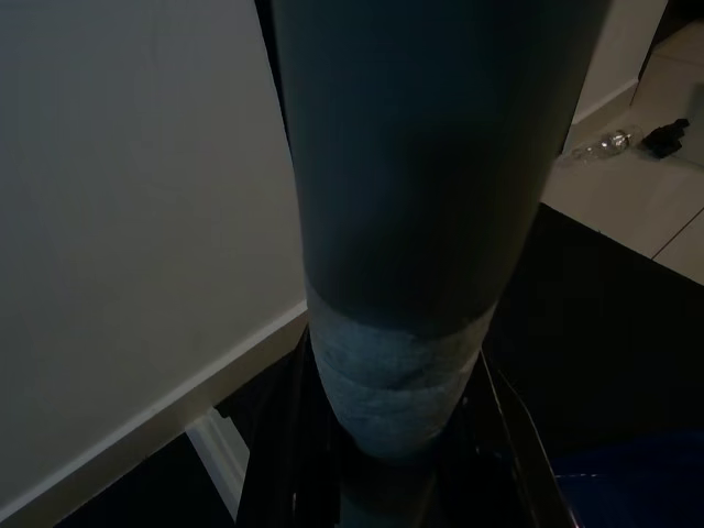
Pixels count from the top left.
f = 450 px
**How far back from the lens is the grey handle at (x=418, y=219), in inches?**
2.4

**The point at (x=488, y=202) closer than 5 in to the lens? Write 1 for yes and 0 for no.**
1

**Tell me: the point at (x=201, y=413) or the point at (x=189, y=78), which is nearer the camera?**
point at (x=189, y=78)

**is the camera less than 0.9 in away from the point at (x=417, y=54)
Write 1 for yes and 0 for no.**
0

